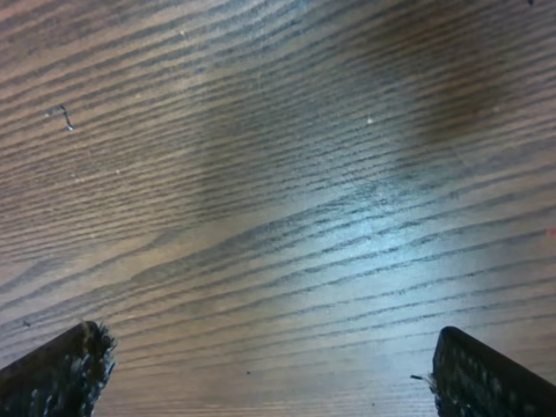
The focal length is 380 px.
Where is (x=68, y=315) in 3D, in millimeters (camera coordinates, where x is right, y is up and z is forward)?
(-112, -58, 200)

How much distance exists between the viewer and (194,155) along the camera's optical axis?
5.36 inches

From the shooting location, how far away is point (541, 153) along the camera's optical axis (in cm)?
11.4

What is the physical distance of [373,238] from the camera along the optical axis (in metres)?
0.141

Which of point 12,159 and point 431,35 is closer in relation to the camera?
point 431,35

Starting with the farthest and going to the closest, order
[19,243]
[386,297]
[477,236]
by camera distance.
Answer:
[19,243] → [386,297] → [477,236]

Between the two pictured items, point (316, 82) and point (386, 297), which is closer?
point (316, 82)

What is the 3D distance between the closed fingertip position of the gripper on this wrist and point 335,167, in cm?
6.2

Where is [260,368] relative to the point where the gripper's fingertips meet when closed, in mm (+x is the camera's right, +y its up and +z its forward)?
(-9, -49, 99)

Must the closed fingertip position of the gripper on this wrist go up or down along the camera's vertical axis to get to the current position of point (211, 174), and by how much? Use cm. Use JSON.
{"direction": "up", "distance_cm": 4.7}

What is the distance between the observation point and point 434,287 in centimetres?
14.8

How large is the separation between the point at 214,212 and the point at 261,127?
0.041 metres

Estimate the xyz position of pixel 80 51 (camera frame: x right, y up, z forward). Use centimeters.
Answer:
(-6.5, 5.2, 12.3)

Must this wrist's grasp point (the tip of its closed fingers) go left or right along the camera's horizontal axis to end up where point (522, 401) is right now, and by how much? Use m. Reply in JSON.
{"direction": "right", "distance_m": 0.043}

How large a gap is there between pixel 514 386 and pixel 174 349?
170 millimetres

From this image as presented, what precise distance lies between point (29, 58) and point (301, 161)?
100 mm

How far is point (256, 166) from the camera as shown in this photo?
13.4cm

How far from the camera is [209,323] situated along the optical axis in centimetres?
18.3

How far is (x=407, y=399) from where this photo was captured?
0.186 meters

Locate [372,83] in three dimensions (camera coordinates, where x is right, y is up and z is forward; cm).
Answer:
(2.8, 3.7, 11.3)

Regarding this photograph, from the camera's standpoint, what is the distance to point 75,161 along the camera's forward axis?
147 mm

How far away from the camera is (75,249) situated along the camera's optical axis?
0.565ft

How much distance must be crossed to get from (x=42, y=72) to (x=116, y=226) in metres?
0.065

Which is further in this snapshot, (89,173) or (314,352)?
(314,352)

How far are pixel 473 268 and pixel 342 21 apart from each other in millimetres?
99

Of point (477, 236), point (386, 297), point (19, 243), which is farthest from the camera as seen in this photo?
point (19, 243)

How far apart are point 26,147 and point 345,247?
0.433 ft
